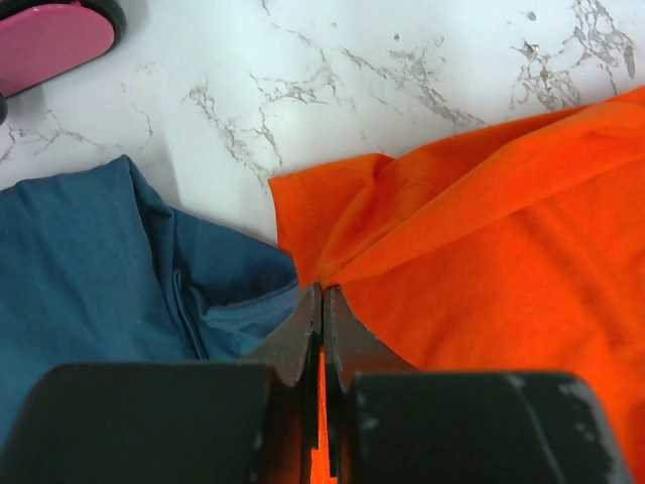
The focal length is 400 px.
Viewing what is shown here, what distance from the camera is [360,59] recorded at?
0.785 ft

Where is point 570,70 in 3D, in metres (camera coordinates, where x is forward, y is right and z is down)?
(0.230, 0.143, -0.102)

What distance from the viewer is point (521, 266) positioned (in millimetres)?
231

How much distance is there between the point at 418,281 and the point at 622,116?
13.4cm

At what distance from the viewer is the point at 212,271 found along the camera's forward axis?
240 mm

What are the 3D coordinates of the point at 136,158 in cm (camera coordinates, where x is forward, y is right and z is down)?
(25.2, -12.3, -5.5)

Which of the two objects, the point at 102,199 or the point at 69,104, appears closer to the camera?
the point at 102,199

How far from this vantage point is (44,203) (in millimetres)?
219

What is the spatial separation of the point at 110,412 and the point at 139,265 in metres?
0.20

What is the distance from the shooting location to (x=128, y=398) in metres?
0.03

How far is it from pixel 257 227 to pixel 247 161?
0.04 m

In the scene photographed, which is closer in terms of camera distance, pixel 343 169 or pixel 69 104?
pixel 343 169

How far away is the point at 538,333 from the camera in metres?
0.23

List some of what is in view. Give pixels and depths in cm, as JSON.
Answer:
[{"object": "teal shirt", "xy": [101, 272], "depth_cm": 21.8}]

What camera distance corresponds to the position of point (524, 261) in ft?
0.76

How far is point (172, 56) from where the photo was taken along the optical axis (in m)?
0.25

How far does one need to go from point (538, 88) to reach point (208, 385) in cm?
26.2
